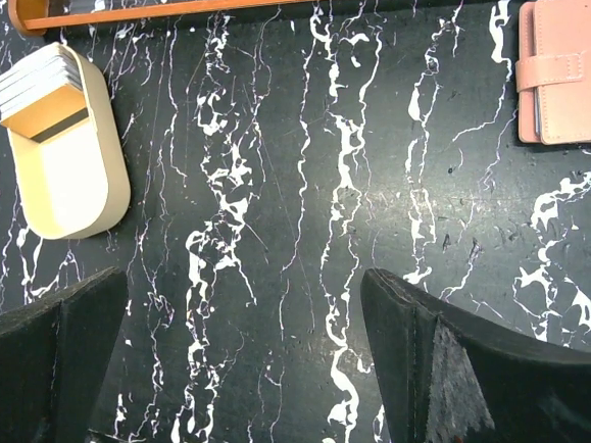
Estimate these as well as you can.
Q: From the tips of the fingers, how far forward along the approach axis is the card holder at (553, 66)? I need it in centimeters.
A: 17.7 cm
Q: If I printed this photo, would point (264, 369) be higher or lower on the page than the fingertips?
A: Lower
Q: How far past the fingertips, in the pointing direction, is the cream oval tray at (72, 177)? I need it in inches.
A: 9.1 in
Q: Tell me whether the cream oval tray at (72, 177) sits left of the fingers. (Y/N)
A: Y
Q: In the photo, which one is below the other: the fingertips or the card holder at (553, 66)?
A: The fingertips
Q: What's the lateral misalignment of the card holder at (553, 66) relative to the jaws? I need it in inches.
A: Right: 8.4 in
